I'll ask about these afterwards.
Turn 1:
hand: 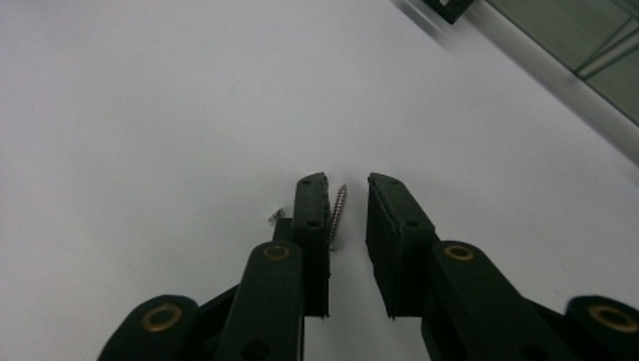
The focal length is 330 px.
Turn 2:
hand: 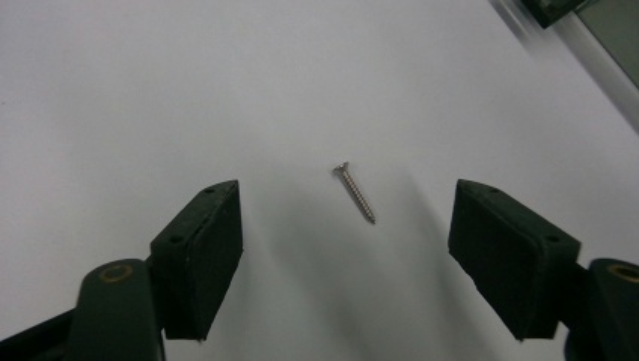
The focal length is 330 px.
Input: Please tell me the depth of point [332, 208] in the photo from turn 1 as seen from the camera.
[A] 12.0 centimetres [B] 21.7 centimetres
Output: A
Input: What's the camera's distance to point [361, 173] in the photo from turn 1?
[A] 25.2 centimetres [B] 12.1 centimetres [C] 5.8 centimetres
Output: B
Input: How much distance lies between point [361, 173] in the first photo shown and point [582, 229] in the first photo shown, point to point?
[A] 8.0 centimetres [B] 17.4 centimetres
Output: A
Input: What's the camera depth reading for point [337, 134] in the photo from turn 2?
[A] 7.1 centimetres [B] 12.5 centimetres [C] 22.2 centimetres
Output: B
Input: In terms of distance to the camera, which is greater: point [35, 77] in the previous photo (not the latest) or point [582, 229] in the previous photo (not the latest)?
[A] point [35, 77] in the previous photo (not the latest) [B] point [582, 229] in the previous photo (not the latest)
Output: A
